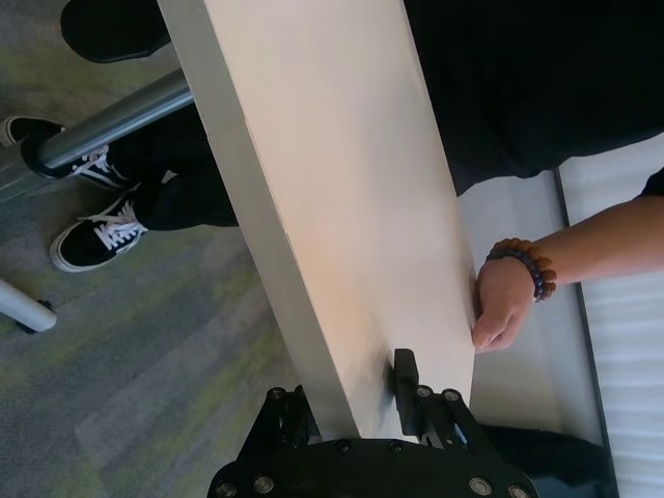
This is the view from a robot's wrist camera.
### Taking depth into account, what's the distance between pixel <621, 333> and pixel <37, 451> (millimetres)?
Around 1602 millimetres

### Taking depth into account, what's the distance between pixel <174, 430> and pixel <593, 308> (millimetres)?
Around 1320 millimetres

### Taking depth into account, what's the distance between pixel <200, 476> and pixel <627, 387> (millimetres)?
Around 1388 millimetres

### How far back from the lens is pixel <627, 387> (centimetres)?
Around 138.4 centimetres

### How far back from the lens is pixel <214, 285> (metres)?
Around 1.150 metres

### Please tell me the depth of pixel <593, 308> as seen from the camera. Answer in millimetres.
Around 1349 millimetres

